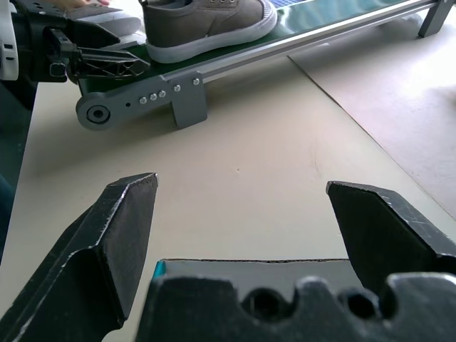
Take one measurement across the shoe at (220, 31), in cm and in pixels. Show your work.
Actual size: about 12.9 cm
Endpoints: (146, 31), (269, 31)
Size in the image = 269 - 146 = 123 px
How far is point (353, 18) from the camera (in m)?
0.32
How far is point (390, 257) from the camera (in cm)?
7.0
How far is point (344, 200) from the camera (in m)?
0.09
